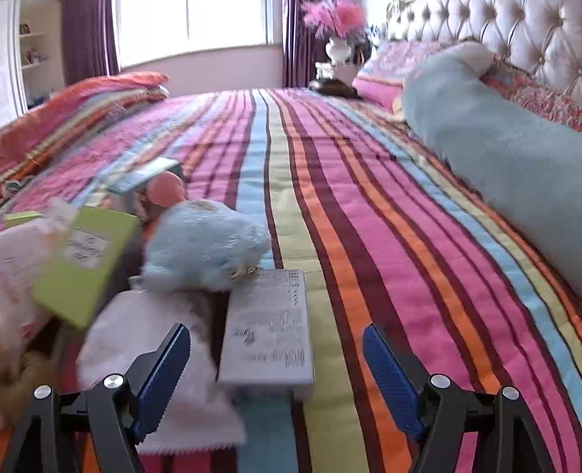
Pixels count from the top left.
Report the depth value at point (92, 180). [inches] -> Around 14.8 inches.
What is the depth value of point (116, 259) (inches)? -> Around 5.9 inches.
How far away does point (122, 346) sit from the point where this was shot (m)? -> Around 0.114 meters.
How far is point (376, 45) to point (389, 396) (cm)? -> Around 196.5 centimeters.
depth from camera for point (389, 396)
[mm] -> Around 78 millimeters.
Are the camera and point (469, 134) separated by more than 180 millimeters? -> Yep.
